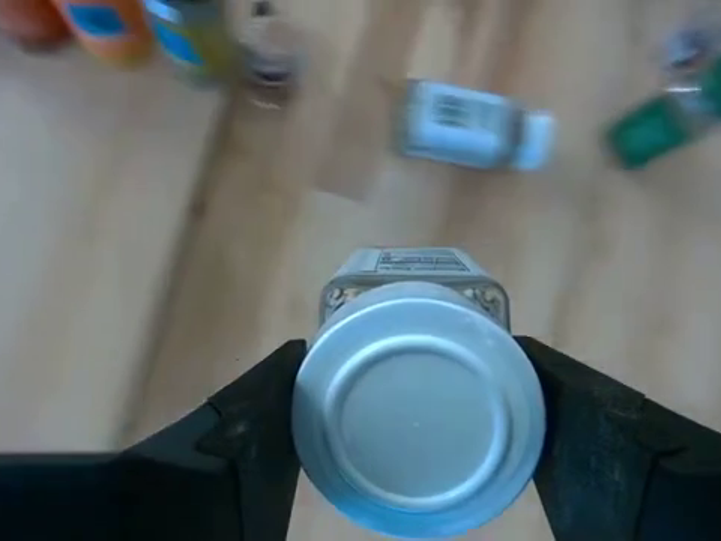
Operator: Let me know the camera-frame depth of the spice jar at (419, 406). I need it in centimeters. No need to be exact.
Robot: 8 centimeters
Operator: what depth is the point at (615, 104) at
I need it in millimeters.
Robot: 415 millimeters
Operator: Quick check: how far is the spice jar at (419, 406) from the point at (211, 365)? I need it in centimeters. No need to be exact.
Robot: 28 centimeters
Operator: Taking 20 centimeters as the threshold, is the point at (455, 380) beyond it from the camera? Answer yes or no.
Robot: no
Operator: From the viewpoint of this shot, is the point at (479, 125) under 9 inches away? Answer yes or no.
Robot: no
